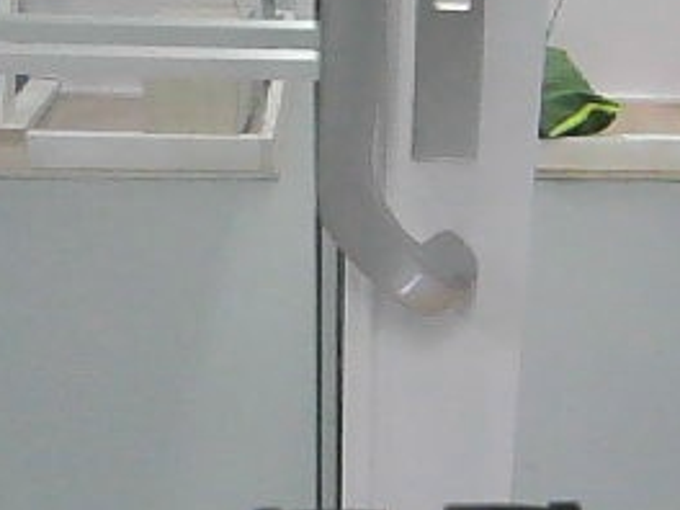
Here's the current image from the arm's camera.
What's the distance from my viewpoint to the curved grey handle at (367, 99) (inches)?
18.3 inches
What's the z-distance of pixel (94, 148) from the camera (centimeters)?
53.8 centimeters
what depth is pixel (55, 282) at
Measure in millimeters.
572 millimeters
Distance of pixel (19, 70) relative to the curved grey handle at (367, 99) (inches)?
5.9 inches
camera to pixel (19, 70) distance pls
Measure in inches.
20.5 inches
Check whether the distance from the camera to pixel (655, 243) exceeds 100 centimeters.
Yes
